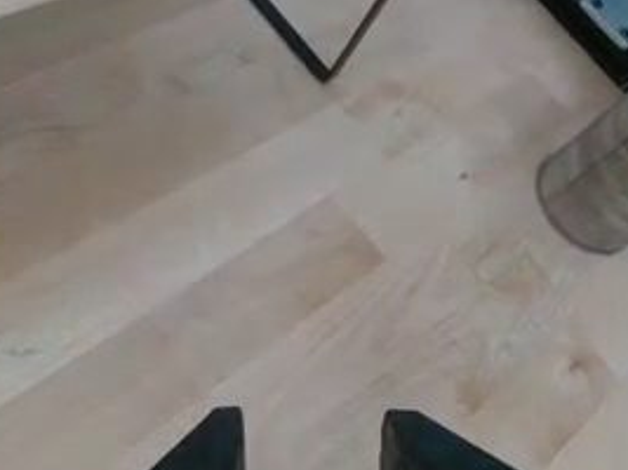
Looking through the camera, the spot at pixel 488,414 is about 41 cm away.
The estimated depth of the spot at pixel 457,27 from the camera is 56 cm.
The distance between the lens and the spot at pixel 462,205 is 47 cm.
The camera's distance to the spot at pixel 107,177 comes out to 38 cm.
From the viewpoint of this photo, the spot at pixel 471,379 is 41 cm away.
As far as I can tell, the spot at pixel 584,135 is 49 cm from the camera.
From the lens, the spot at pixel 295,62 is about 47 cm away.
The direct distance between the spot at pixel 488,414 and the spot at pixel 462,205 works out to 13 cm.
